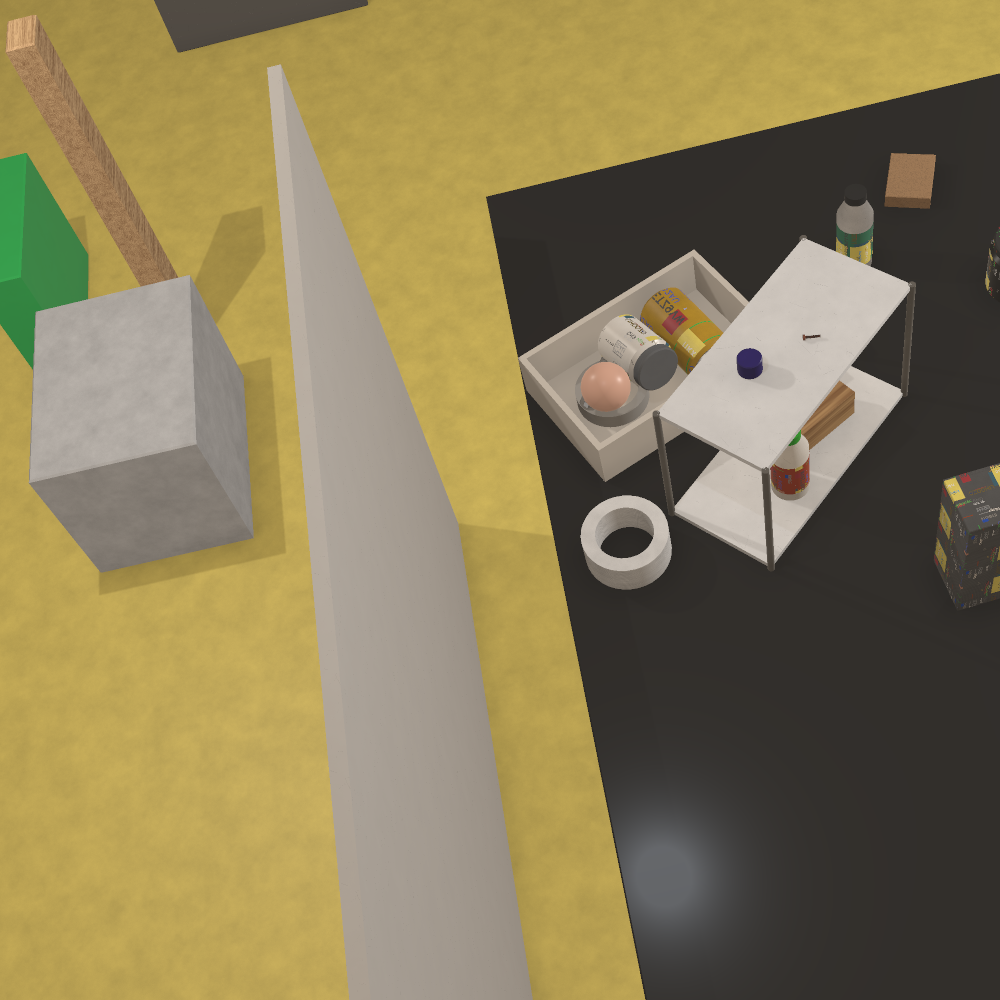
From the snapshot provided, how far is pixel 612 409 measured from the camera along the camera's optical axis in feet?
6.55

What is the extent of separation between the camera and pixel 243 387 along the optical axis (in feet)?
11.21

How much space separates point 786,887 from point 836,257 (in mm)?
768

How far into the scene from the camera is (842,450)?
1.98 meters

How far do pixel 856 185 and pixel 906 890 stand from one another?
0.94 meters

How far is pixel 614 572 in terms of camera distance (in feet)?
6.23

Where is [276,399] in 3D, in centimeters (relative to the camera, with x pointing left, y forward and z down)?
(50.6, 339.4, -22.7)

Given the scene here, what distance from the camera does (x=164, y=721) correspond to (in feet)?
9.82

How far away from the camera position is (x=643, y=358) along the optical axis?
1988mm

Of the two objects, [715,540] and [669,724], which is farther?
[715,540]

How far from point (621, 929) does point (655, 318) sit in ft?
3.71

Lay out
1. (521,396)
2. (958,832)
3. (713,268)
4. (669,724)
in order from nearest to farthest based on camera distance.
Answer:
(958,832) → (669,724) → (713,268) → (521,396)

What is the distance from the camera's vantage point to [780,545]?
75.47 inches

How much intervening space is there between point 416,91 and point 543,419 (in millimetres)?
2019

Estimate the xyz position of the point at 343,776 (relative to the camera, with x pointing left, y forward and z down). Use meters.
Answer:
(0.156, 1.497, 0.276)

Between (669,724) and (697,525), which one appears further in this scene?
(697,525)

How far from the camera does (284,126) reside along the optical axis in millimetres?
2035
